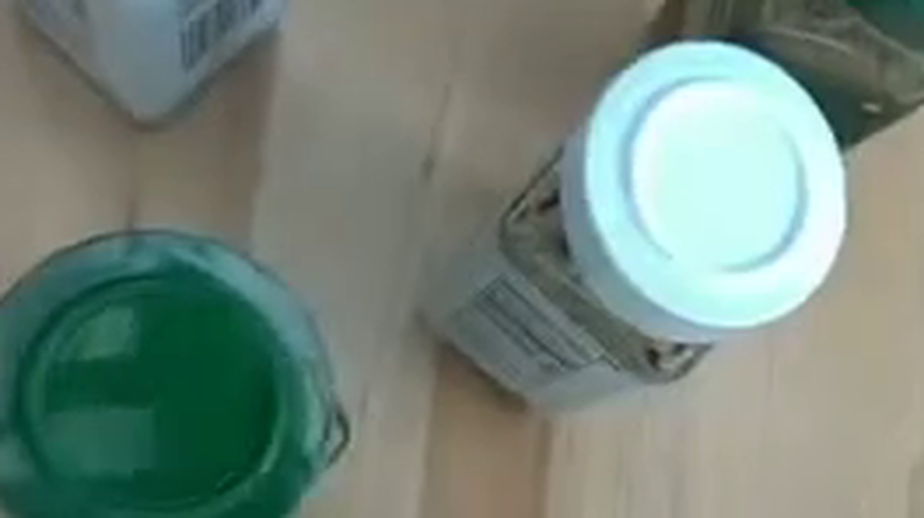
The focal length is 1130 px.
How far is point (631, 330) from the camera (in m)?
0.187
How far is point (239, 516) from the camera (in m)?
0.145
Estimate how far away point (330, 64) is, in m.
0.264
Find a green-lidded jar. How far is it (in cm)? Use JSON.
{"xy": [155, 425], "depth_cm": 14.2}
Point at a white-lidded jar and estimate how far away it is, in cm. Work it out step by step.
Pixel: (670, 232)
Edge pixels: (560, 156), (754, 328)
Size in pixels = √((754 − 560)² + (328 − 156)²) = 259 px
Real size ≈ 3.9 cm
Depth = focal length × real size / size in pixels = 1130 × 3.9 / 259 = 17.0 cm
